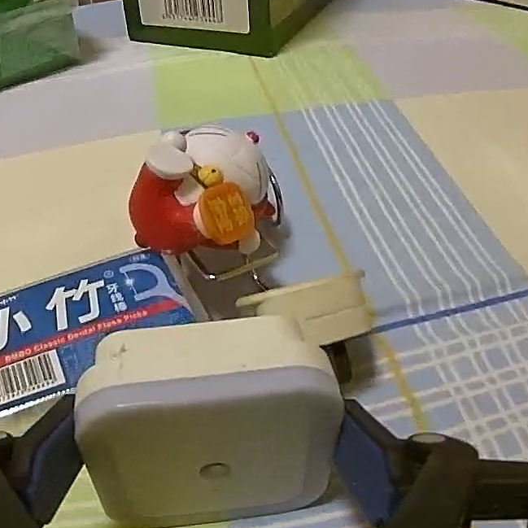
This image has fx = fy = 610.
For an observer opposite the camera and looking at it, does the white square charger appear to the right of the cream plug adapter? yes
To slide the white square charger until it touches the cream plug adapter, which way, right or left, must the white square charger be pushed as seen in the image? right
